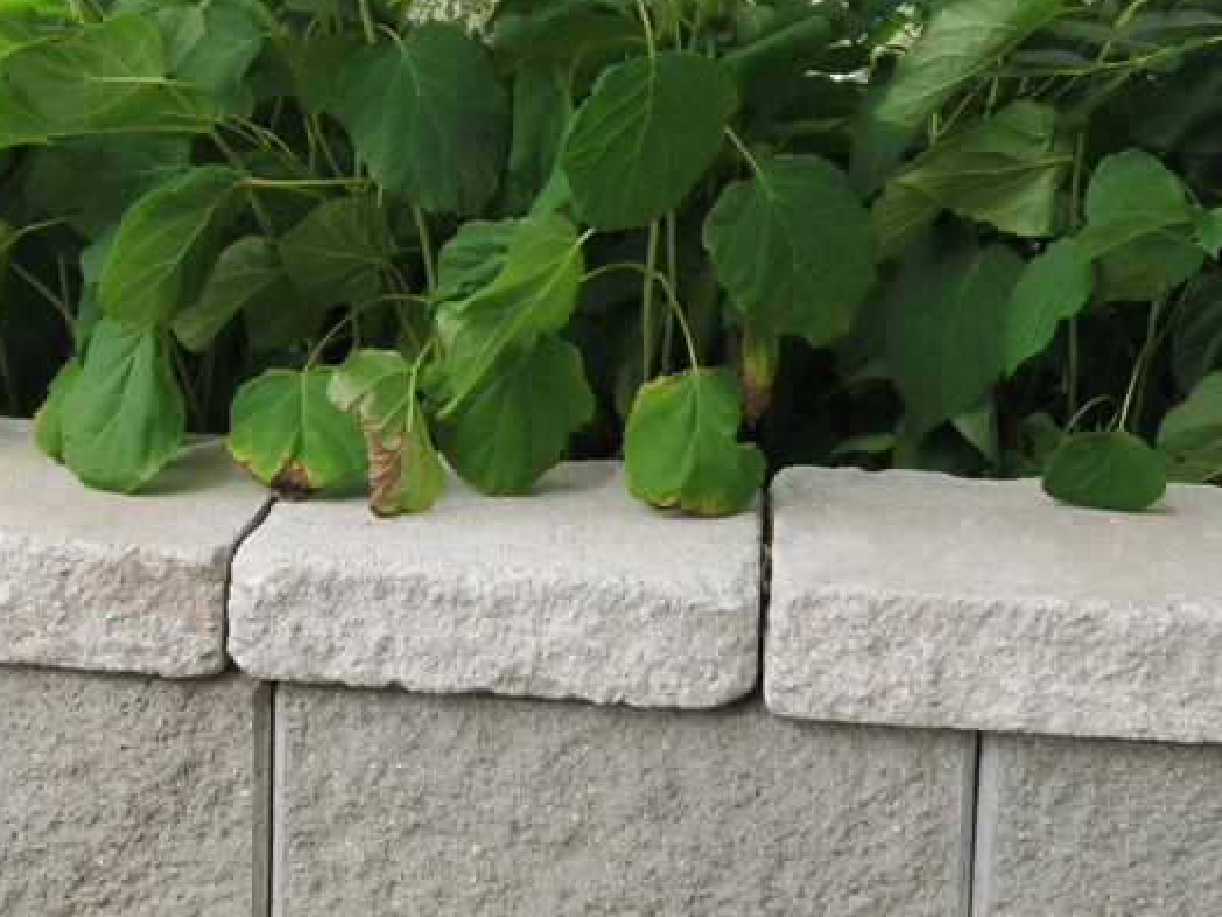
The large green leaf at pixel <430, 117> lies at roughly 136 centimetres from the camera.
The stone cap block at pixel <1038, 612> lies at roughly 123 centimetres from the camera.
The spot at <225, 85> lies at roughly 138 centimetres from the camera.
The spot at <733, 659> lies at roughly 126 centimetres from the camera.
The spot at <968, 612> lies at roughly 123 centimetres from the camera.
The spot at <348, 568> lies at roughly 127 centimetres from the camera.
